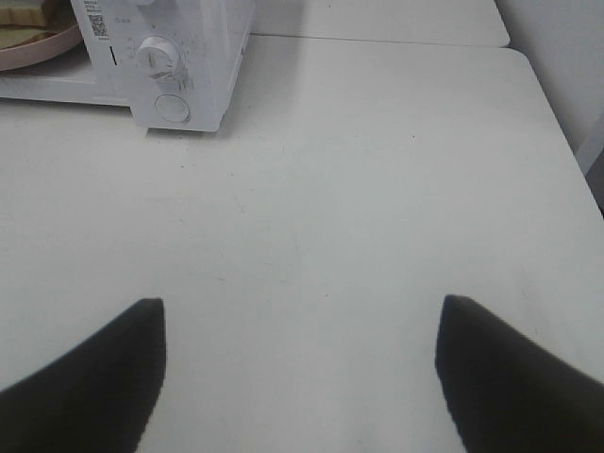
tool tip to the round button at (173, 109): 43.3 centimeters
